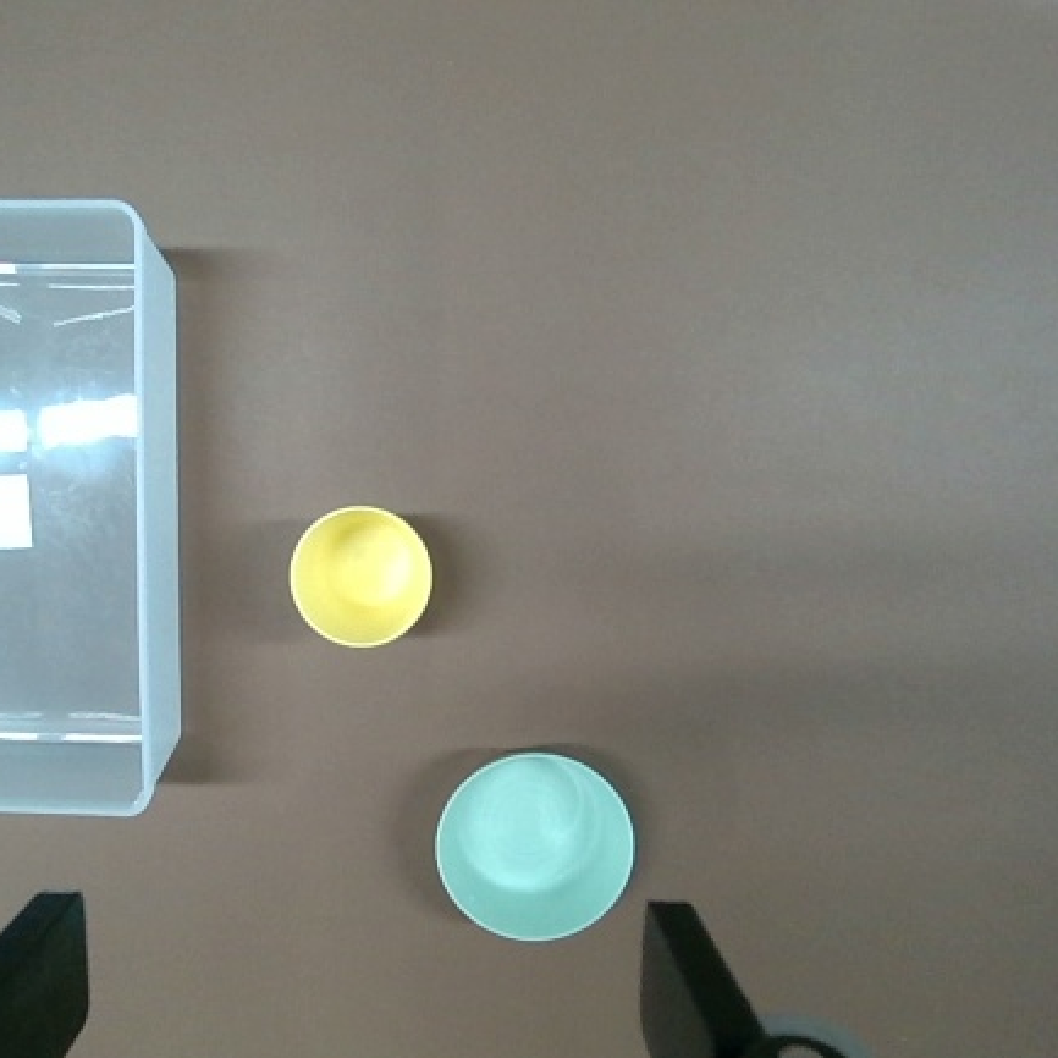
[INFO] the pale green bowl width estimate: 11.9 centimetres
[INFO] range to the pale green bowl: 61.8 centimetres
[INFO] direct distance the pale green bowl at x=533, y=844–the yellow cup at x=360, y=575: 20.9 centimetres
